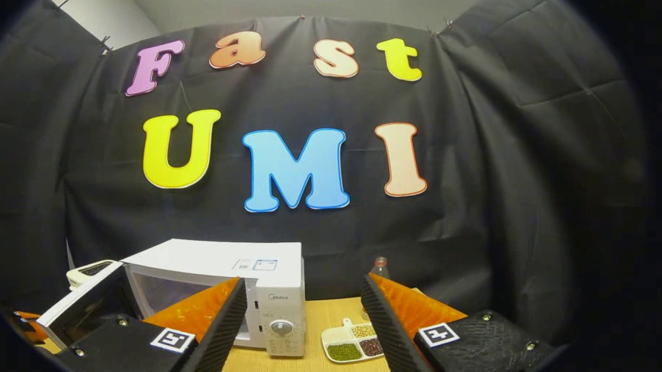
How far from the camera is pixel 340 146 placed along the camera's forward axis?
785mm

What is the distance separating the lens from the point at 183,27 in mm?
1440

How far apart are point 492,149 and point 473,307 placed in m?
0.712

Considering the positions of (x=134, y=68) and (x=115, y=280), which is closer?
(x=115, y=280)

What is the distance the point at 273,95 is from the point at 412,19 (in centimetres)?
100.1

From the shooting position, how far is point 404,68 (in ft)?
2.802

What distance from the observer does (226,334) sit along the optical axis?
0.274 ft

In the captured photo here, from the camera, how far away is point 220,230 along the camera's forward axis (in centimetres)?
69.1

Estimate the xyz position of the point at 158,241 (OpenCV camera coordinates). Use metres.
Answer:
(-0.607, 0.235, 0.643)

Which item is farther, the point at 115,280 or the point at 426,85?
the point at 426,85

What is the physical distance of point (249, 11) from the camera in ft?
4.416

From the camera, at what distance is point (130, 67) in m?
0.631

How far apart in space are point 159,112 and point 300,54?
611 mm

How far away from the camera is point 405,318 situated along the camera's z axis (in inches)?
3.61

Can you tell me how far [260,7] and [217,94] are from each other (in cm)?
144.8

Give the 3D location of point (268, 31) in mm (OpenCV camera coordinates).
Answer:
(-243, -761, 772)

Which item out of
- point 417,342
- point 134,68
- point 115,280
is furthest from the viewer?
point 134,68

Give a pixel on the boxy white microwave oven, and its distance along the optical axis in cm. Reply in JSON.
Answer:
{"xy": [282, 304], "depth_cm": 35.8}
